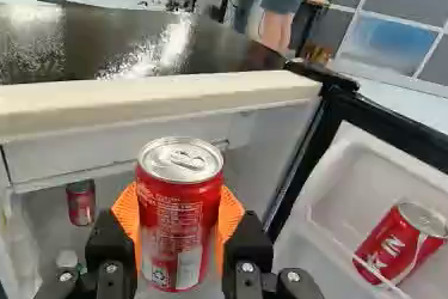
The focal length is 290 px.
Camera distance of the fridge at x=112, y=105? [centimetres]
Approx. 26.5 cm

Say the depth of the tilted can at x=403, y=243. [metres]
Approx. 0.309 m

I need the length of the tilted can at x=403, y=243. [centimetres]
Approx. 10.7 cm

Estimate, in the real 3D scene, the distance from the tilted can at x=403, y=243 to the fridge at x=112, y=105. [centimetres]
Approx. 33.7 cm

